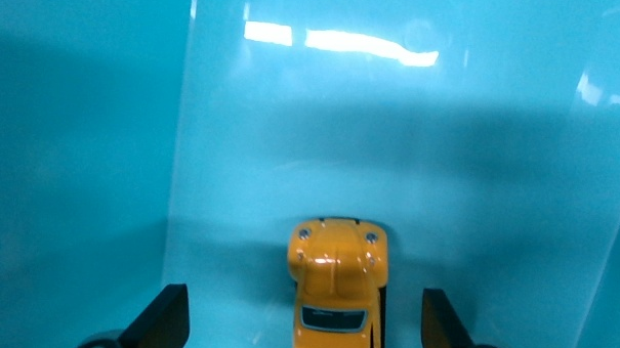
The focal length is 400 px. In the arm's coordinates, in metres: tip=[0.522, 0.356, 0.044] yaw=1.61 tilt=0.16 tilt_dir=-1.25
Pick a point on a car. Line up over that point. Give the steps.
Car: at (336, 321)
Spot straight below the gripper: (315, 288)
Gap right in the image ~ 0.011 m
Gap up in the image ~ -0.012 m
Image right, in the arm's axes = (cos(yaw), sin(yaw)) = (cos(1.61), sin(1.61)) = (-0.039, 0.999)
Image up, in the arm's axes = (-sin(yaw), cos(yaw)) = (-0.999, -0.039)
Move = gap right * image right + gap up * image up = 0.011 * (-0.039, 0.999) + (-0.012) * (-0.999, -0.039) = (0.012, 0.011) m
Target = tip + move = (0.522, 0.356) + (0.012, 0.011) = (0.534, 0.367) m
Length of the move = sqrt(0.012**2 + 0.011**2) = 0.016 m
Lined up to begin with (within 0.02 m)? 0.016 < 0.02, so yes
